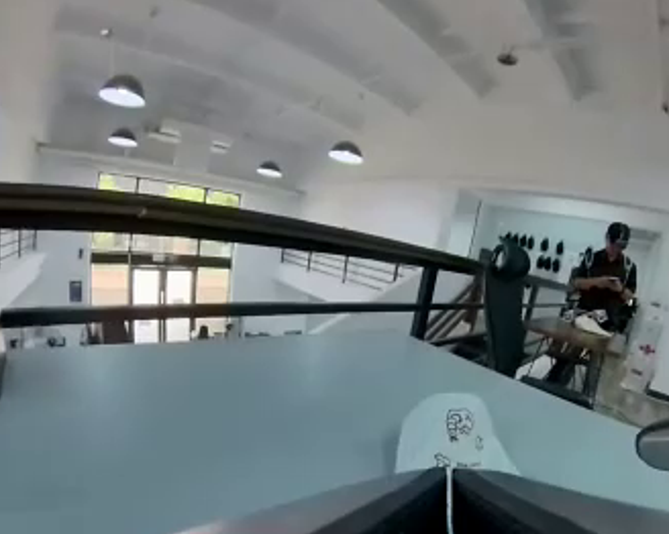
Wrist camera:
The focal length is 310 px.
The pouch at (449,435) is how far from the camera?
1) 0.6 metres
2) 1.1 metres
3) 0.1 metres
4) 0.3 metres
4) 0.3 metres
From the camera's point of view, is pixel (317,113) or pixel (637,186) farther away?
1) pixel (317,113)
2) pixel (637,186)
1) pixel (317,113)
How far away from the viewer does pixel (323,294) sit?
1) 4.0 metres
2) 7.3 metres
2) 7.3 metres
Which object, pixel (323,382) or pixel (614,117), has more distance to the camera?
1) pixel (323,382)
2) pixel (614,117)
2) pixel (614,117)
